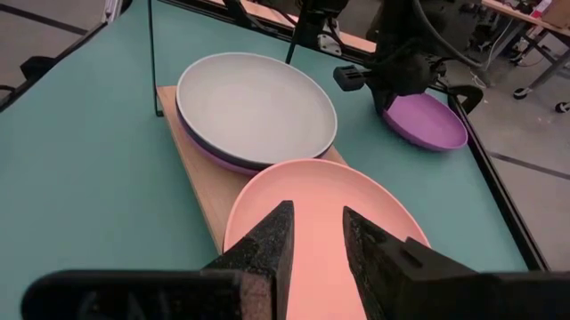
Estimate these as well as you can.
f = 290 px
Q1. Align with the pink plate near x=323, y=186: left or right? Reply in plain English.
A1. I'm going with right.

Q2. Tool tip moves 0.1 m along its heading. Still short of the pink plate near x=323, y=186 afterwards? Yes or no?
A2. yes

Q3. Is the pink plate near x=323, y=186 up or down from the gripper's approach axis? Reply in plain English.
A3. Move down.

